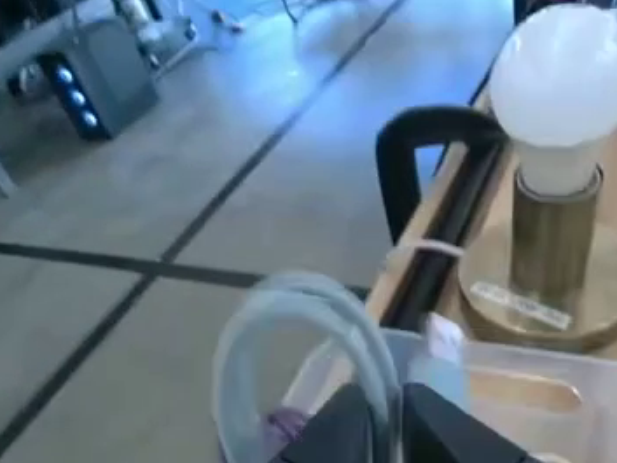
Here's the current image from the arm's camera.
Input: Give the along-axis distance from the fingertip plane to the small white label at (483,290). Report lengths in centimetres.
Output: Approx. 19.9 centimetres
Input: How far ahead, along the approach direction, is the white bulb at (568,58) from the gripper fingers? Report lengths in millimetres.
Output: Approx. 144 millimetres
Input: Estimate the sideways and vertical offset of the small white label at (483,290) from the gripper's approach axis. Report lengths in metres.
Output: 0.070 metres to the right, 0.038 metres down
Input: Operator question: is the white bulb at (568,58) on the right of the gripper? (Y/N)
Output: Y
